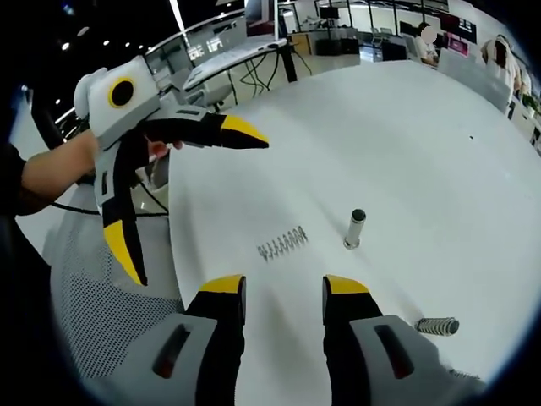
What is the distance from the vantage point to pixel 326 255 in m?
0.17

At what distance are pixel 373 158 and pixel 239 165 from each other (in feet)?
0.68

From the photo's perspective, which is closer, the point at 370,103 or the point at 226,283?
the point at 226,283

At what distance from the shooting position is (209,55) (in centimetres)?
344.3

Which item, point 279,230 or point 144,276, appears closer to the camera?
point 144,276

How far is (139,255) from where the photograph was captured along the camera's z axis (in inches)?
3.76

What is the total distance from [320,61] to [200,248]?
436.8cm

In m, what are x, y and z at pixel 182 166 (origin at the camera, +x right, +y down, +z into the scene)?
(-0.205, -0.071, 0.339)

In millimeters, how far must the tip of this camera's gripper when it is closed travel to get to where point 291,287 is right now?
41

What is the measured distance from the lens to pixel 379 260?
149mm

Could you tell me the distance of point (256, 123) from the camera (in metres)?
0.35

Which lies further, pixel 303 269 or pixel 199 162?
pixel 199 162

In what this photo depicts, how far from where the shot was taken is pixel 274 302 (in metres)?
0.15

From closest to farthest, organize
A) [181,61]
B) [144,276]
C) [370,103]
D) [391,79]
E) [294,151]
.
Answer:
[144,276], [294,151], [370,103], [391,79], [181,61]

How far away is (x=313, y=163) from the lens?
9.66 inches

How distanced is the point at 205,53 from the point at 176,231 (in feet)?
17.92

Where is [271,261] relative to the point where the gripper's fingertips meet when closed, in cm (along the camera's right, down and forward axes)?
(-1.1, 0.3, 5.3)

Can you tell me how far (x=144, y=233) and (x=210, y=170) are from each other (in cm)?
15.7

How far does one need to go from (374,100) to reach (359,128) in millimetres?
140

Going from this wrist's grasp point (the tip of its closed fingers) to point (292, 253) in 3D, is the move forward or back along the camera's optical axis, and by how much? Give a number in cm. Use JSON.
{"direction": "forward", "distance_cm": 5.4}

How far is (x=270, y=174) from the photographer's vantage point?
0.25m

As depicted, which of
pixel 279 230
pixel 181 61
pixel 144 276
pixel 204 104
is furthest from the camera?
pixel 181 61

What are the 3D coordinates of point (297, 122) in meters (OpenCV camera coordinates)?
(0.038, -0.147, 0.319)

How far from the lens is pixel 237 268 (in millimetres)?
182

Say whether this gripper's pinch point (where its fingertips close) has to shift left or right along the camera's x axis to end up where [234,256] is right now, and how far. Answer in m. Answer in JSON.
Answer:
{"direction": "left", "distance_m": 0.054}

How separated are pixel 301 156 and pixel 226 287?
0.21 m

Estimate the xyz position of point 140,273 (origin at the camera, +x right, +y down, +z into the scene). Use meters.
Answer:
(-0.092, 0.050, 0.086)
